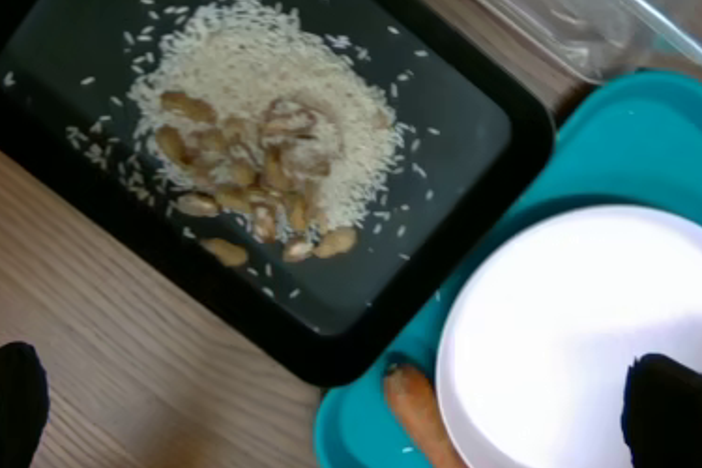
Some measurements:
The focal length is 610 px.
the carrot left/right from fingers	right: 4.2 cm
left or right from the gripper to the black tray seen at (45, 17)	left
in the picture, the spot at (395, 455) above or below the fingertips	below
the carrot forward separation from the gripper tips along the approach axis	17.0 cm
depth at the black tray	32.6 cm
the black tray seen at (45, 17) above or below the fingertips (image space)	above
